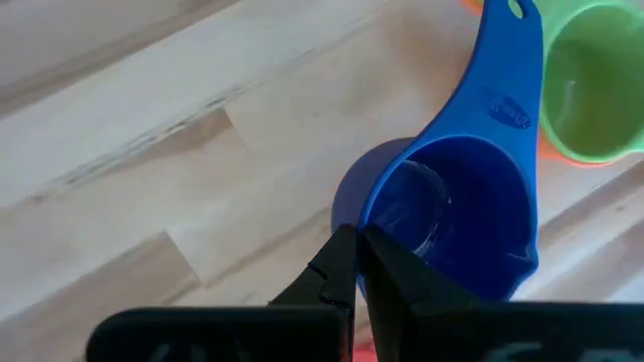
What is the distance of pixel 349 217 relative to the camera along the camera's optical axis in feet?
0.365

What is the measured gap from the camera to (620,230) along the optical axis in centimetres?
25.4

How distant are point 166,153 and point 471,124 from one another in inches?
6.15

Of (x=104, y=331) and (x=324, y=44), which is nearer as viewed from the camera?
(x=104, y=331)

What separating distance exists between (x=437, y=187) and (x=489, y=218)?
25 millimetres

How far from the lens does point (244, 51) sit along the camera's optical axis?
0.183 meters

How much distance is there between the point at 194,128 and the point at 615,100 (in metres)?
0.243

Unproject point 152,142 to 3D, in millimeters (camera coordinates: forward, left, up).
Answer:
(179, 98, 23)

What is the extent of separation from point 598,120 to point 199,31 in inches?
9.23

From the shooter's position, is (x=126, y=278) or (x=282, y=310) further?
(x=126, y=278)

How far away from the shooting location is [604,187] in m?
0.246

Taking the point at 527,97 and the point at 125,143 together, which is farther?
the point at 125,143

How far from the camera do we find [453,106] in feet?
0.358

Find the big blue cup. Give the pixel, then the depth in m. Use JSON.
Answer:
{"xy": [458, 217], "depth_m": 0.144}

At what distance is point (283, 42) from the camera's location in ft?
0.612

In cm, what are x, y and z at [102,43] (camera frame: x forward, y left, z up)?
(16.8, 11.9, 7.3)

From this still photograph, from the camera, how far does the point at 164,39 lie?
174 mm

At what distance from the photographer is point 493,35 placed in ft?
0.376
